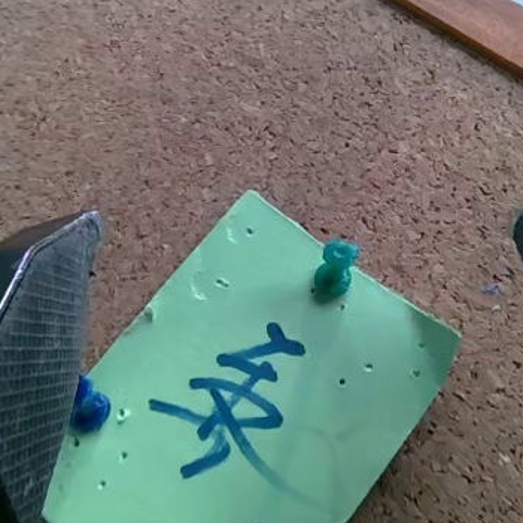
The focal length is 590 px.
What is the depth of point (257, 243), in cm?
12.3
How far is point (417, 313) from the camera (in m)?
0.115
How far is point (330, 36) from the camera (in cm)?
14.8
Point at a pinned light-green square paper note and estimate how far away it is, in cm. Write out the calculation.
Pixel: (347, 400)
Opposite edges: (120, 338), (356, 506)
Apparent size = sqrt((356 - 120)^2 + (506 - 338)^2) = 290 px
True size ≈ 5.2 cm
Depth = focal length * true size / apparent size = 590 * 5.2 / 290 = 10.6 cm
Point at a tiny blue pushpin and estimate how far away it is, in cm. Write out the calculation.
Pixel: (334, 276)
Opposite edges: (327, 299), (342, 240)
Apparent size = sqrt((342 - 327)^2 + (299 - 240)^2) = 61 px
True size ≈ 1.2 cm
Depth = focal length * true size / apparent size = 590 * 1.2 / 61 = 11.6 cm
